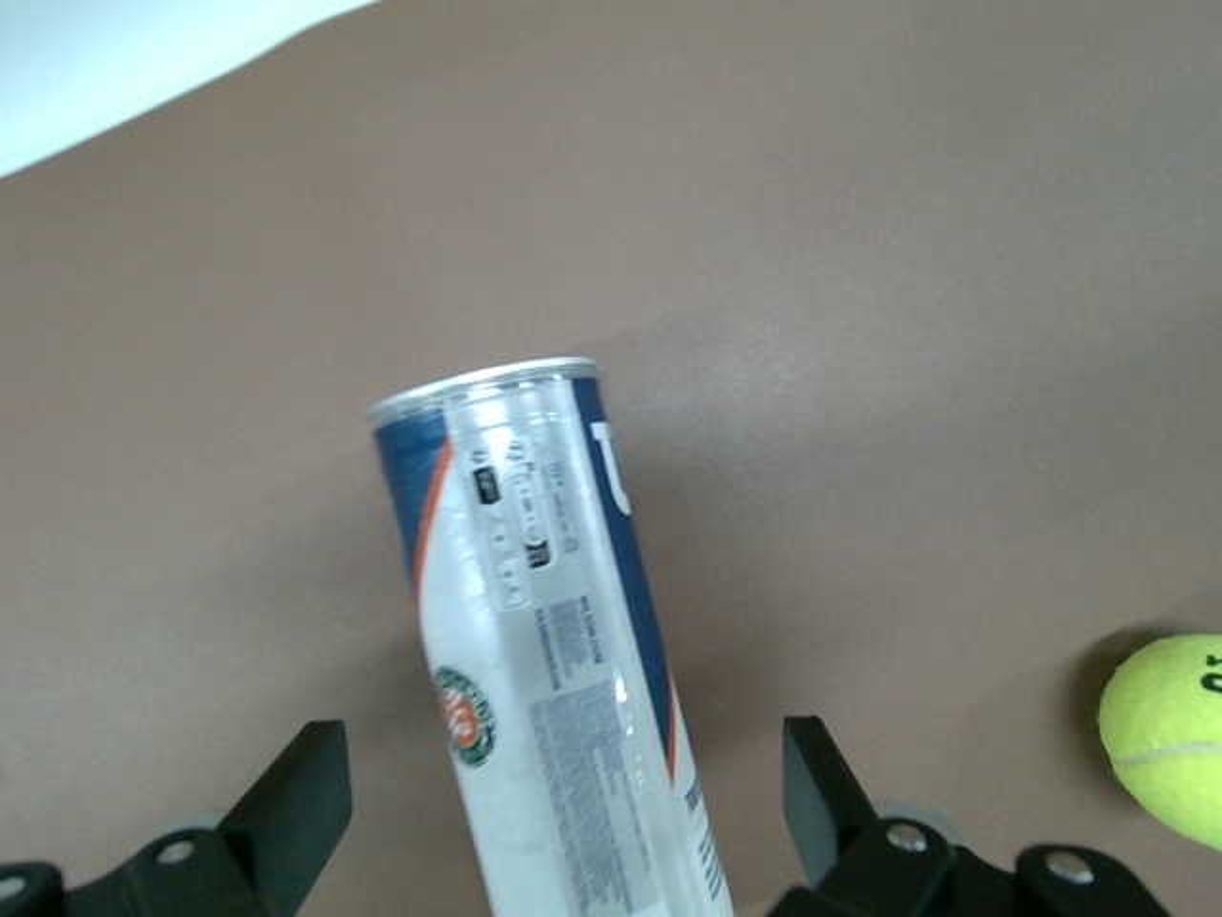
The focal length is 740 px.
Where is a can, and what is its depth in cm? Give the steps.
Location: (575, 765)
Opposite edges: (433, 686), (657, 630)
Span in pixels = sqrt((657 - 433)**2 + (686 - 630)**2) = 231 px
Actual span ~ 7.0 cm
Depth = focal length * actual span / span in pixels = 740 * 7.0 / 231 = 22.4 cm
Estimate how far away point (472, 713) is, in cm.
21.4
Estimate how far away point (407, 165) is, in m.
0.278
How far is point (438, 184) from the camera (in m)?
0.278
